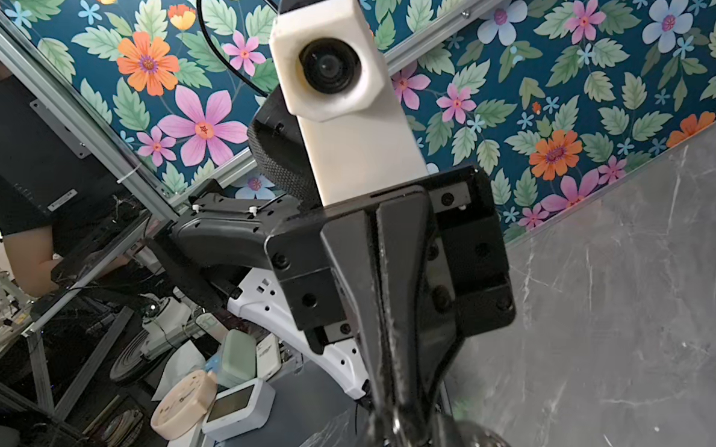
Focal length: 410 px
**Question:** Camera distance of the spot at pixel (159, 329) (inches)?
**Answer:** I'd estimate 52.2 inches.

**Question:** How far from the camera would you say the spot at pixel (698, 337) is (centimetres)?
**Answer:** The spot at pixel (698, 337) sits about 44.1 centimetres away.

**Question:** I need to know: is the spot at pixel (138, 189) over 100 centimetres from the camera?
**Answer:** No.

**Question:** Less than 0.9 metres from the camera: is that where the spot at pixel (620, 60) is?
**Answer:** Yes.

